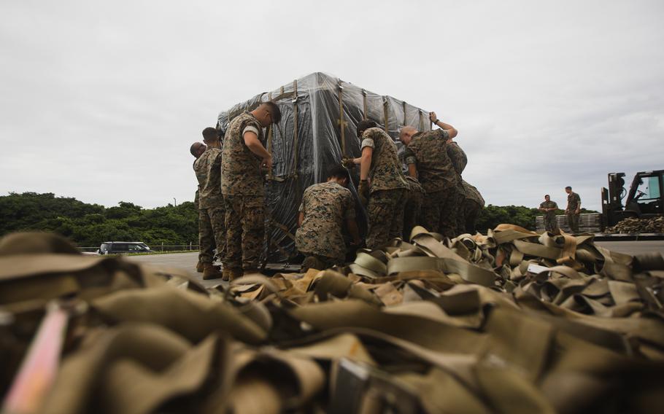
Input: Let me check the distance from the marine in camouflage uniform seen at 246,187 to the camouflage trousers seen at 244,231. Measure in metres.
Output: Around 0.45 m
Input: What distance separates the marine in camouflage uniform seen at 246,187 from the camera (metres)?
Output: Around 4.30 m
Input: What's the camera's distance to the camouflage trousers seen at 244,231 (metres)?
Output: Around 4.28 m
